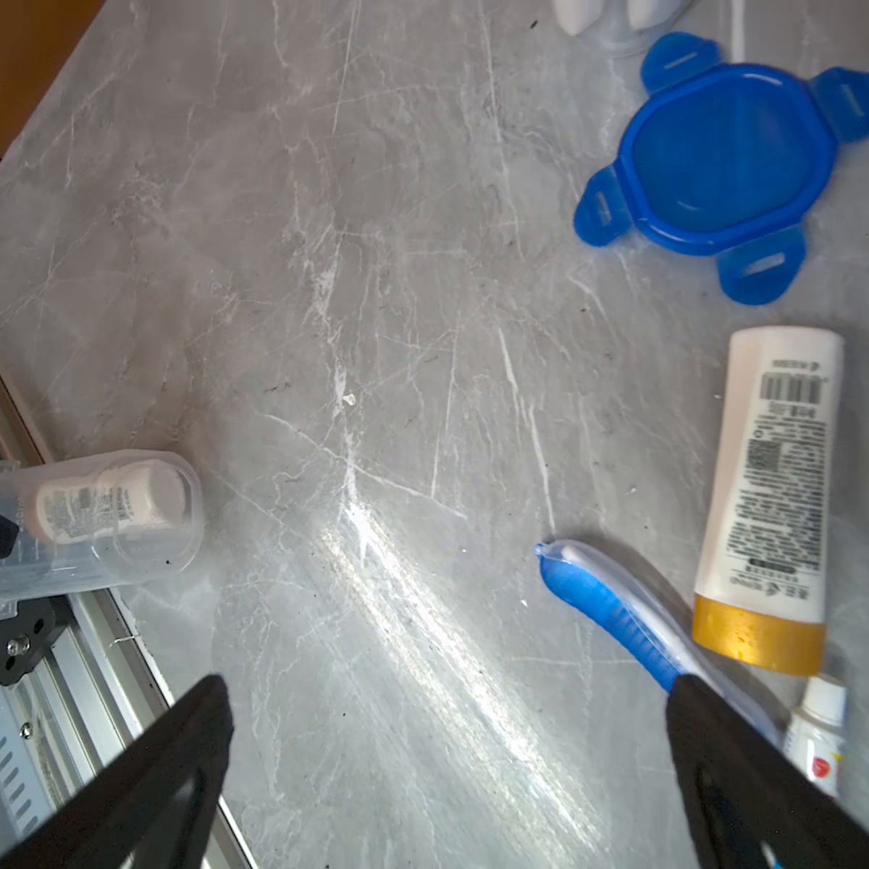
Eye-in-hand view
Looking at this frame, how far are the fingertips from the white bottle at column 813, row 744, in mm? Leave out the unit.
160
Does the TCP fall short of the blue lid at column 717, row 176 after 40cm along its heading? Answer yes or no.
no
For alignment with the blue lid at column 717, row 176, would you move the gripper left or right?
right
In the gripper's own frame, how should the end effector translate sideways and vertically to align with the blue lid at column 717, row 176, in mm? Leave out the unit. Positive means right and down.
116, -83
